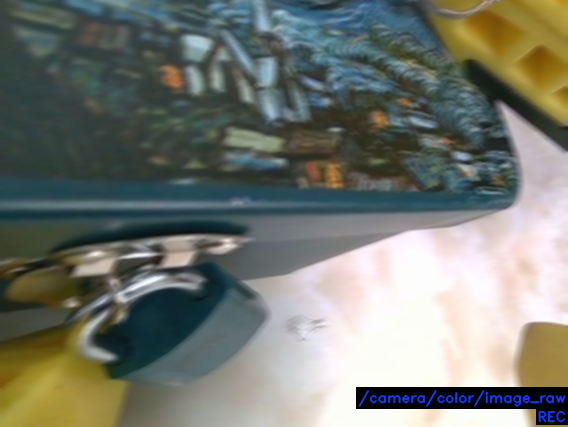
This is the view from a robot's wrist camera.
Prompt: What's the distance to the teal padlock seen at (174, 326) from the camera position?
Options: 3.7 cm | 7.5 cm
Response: 7.5 cm

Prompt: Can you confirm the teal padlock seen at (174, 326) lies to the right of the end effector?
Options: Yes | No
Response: No

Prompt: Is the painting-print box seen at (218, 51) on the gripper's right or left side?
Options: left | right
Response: left

